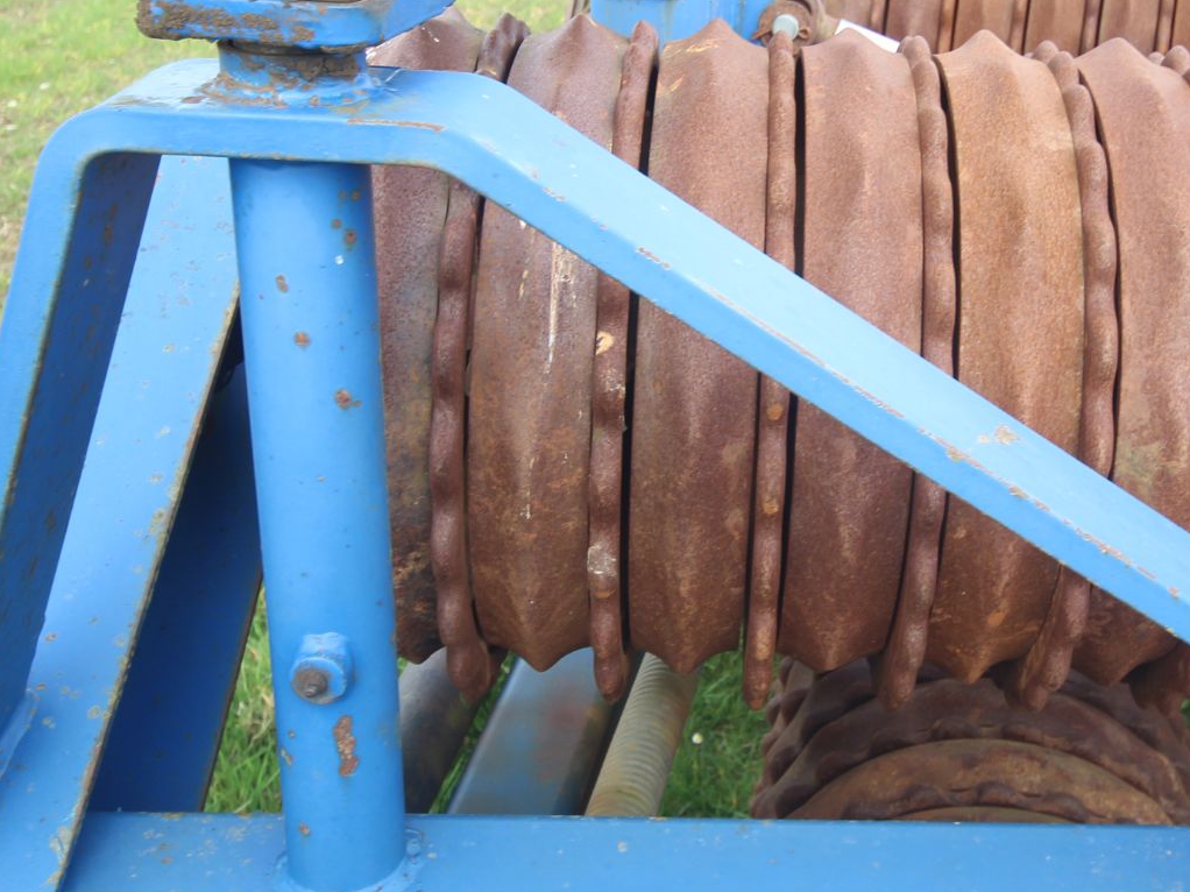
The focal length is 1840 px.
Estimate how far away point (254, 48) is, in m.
1.143
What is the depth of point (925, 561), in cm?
141.3
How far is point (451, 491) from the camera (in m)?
1.394
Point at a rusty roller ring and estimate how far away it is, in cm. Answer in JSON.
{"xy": [458, 405], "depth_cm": 137.9}
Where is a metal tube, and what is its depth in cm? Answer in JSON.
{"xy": [323, 517], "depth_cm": 119.1}
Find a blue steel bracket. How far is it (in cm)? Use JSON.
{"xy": [878, 408], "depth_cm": 115.1}
